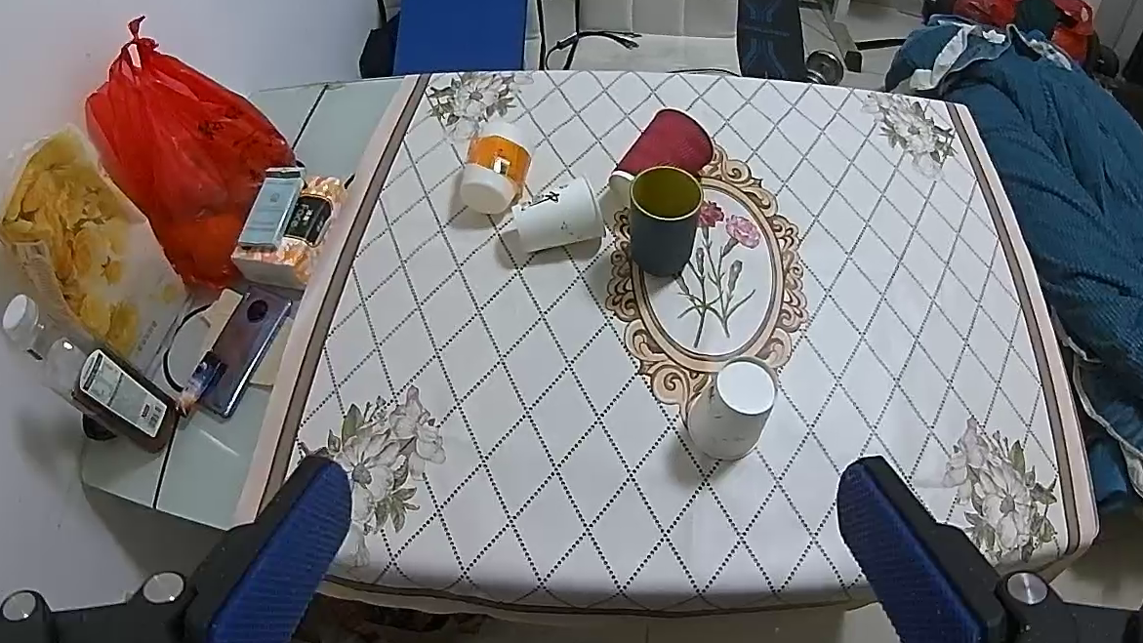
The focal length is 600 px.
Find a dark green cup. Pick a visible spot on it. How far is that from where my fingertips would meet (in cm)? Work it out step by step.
Where the fingertips would meet: pixel (589, 440), depth: about 13.1 cm
Dark green cup: pixel (665, 197), depth: about 60.1 cm
Ahead = object depth - fingertip depth = 60.1 - 13.1 = 47.0 cm
Right of the fingertips: about 7.6 cm
Down from the fingertips: about -12.2 cm
Distance = sqrt(ahead^2 + right^2 + down^2) = sqrt(47.0^2 + 7.6^2 + (-12.2)^2) = 49.1 cm
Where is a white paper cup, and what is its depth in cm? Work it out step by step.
Position in the image: (562, 215)
Edges: (512, 226), (597, 205)
Span in the image = sqrt((597 - 512)^2 + (226 - 205)^2) = 88 px
True span: about 9.3 cm
Distance = focal length * true span / span in the image = 600 * 9.3 / 88 = 63.4 cm
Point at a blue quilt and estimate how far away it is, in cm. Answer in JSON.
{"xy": [1082, 152], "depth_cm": 125.1}
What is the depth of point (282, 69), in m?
0.979
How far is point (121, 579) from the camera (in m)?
0.556
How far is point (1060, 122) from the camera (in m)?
1.323
